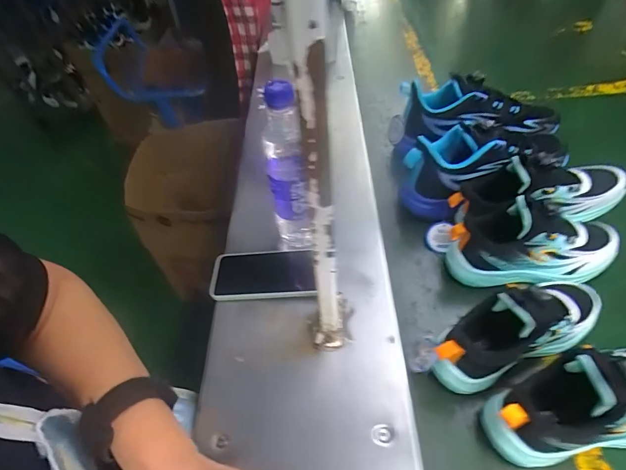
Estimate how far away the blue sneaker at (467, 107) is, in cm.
62.0
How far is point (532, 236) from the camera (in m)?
0.419
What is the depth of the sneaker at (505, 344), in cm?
38.7
